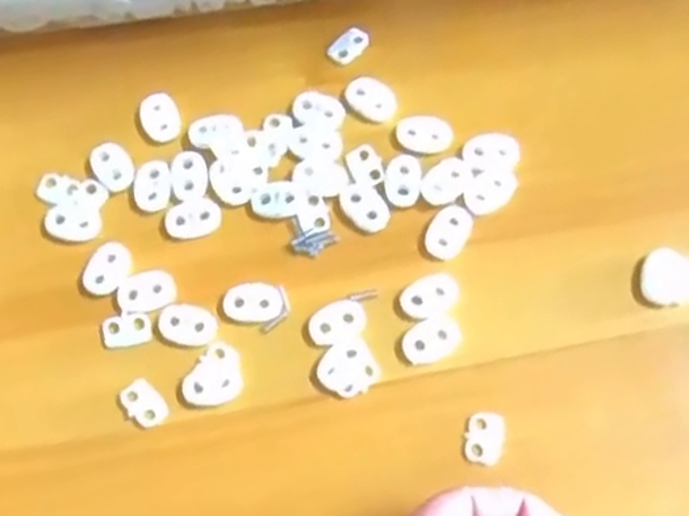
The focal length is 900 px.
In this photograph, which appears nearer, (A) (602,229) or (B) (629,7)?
(A) (602,229)

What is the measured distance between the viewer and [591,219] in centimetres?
37.6

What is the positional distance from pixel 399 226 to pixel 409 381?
0.213 feet

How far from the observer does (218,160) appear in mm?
381

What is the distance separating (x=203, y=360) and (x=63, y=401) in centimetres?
5.7

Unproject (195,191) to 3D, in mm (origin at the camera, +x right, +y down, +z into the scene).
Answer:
(-63, -28, 377)

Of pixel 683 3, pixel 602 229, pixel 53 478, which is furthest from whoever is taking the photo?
pixel 683 3

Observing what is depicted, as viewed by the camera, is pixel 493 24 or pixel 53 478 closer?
pixel 53 478

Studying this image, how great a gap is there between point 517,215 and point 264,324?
113 millimetres

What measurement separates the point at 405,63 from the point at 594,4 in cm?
9.3

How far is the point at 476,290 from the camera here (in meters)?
0.362

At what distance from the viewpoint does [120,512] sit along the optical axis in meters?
0.334

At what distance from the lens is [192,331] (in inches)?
14.02

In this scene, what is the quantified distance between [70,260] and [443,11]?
204 millimetres

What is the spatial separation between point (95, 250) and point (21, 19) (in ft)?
0.344

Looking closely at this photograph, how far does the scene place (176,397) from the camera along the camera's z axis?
1.143ft

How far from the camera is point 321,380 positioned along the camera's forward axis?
0.351m

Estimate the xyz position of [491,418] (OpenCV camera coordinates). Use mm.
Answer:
(56, 61, 347)

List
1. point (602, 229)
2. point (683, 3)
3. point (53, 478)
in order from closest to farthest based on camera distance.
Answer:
point (53, 478), point (602, 229), point (683, 3)

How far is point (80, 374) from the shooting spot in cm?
35.2

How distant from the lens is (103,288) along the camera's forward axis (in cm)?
36.2

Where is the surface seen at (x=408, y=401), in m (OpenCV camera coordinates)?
(0.025, 0.055, 0.349)
